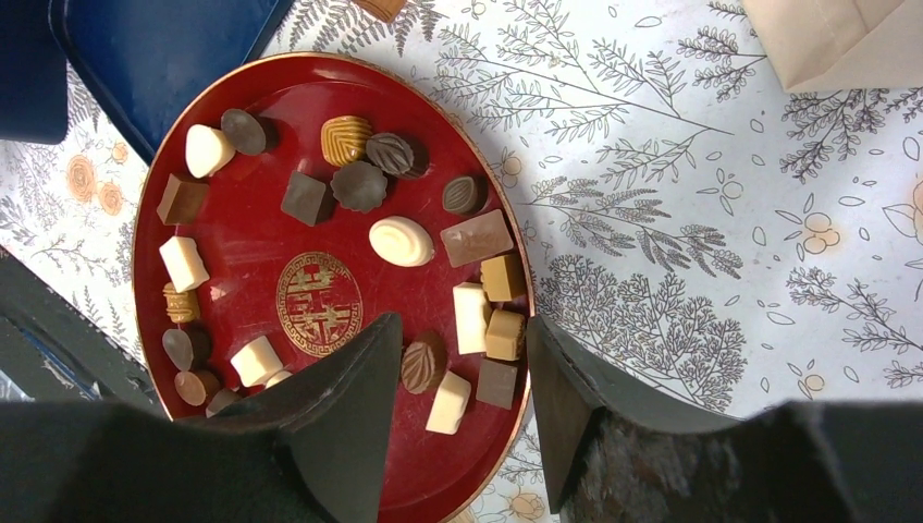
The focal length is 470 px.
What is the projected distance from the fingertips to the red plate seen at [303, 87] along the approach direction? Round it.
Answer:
I'd say 19 cm.
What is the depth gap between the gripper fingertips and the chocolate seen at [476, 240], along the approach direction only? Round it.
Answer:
It's 9 cm.
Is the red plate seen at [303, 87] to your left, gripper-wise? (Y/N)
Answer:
Y
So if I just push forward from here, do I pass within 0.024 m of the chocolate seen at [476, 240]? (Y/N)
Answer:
N
